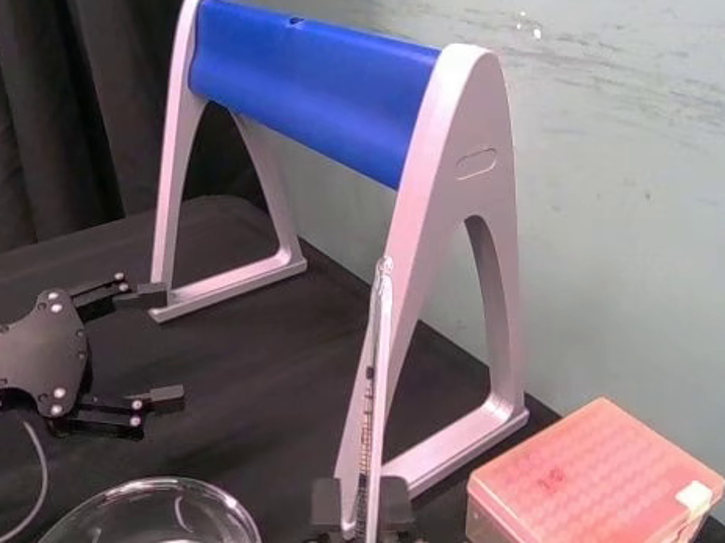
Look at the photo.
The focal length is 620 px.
> Which sits further from the lens, pixel x=538, y=287 or pixel x=86, y=206?
Pixel x=86, y=206.
> For pixel x=699, y=95 and pixel x=249, y=7, which is farther from the camera?
Pixel x=699, y=95.
> pixel x=685, y=225 further from lens than pixel x=91, y=36
No.
> Checking: how far is pixel x=74, y=83 from my camera right now? (Unit: mm)
937 millimetres.
> How far do you reckon pixel x=538, y=287 is from pixel x=74, y=83? (Unit: mm)
758 millimetres.
> distance from pixel x=86, y=206 to pixel x=91, y=36? (Unit: mm)
321 millimetres.
